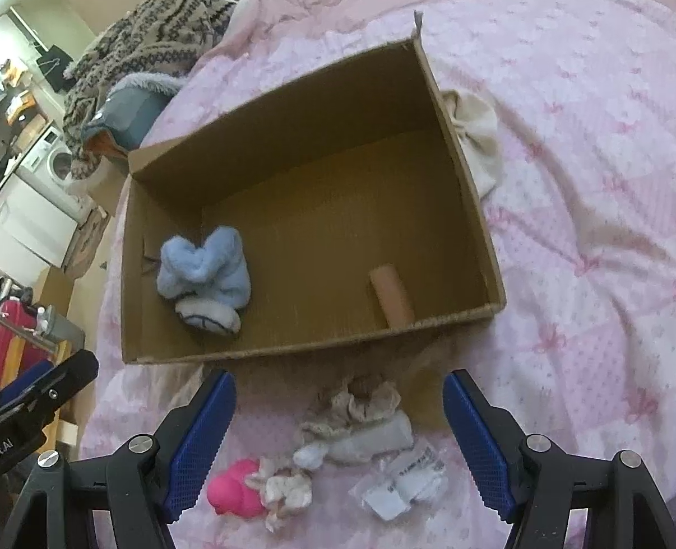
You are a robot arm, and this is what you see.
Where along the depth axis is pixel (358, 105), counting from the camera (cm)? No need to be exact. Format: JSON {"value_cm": 25}
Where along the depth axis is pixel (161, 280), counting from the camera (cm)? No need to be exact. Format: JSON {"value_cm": 29}
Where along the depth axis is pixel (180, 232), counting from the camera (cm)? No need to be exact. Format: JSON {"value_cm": 34}
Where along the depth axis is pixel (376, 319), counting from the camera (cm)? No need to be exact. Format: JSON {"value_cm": 27}
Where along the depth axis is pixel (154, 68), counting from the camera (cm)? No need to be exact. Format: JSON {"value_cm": 61}
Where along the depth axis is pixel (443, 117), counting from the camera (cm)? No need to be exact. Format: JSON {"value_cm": 17}
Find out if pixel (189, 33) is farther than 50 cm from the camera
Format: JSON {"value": true}
